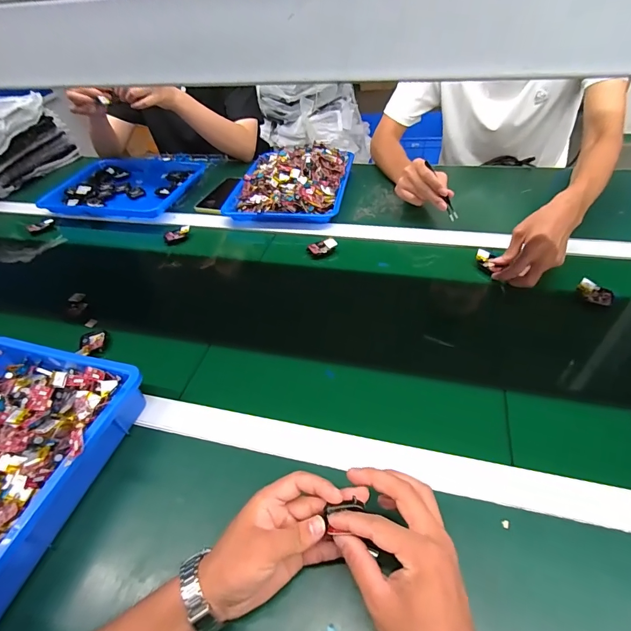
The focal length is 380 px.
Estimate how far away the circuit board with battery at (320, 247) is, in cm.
69.4
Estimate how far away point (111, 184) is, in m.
0.912
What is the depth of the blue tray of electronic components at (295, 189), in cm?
84.9
